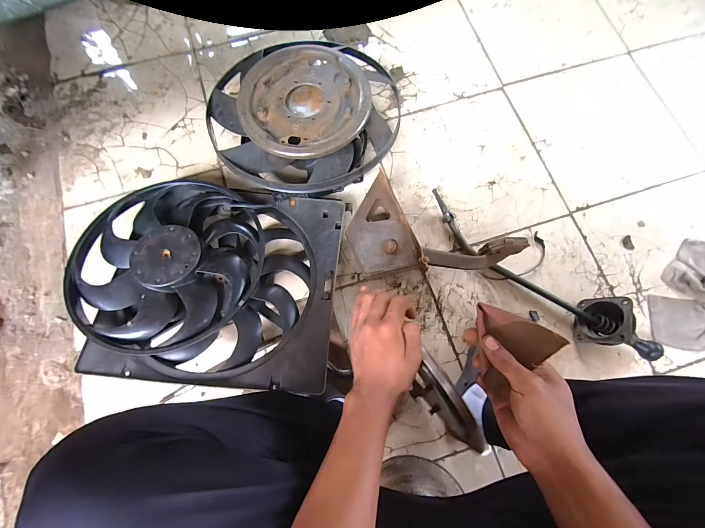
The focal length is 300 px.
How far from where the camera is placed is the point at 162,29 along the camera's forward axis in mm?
807

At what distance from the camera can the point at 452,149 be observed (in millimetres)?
785

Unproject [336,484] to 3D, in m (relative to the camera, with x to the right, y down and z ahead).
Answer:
(-0.016, 0.221, 0.302)

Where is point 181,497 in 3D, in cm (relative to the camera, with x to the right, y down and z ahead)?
(-14.7, 20.1, 25.9)

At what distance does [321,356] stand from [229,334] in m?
0.254

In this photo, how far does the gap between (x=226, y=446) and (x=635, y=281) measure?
0.894 metres

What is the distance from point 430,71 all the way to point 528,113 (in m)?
0.288

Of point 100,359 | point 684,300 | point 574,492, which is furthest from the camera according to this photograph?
point 684,300

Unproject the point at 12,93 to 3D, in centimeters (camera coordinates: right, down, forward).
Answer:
(-81.7, -41.1, 72.4)

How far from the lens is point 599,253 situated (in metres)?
0.723

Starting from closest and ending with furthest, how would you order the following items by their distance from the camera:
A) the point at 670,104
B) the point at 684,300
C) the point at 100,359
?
the point at 100,359 → the point at 684,300 → the point at 670,104

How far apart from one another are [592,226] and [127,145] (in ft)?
3.815

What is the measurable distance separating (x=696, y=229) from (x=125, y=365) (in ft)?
4.199

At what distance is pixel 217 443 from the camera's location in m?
0.317

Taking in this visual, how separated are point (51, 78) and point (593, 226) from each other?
1.392 metres

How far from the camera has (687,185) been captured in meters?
0.761

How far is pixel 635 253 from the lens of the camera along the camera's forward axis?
71.9 centimetres

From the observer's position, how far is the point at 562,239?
73.0cm

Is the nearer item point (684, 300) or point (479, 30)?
point (684, 300)

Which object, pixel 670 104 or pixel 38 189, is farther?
pixel 670 104

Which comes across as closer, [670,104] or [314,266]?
[314,266]

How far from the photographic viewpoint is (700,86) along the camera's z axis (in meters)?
0.812

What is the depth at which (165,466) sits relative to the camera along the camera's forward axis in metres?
0.264
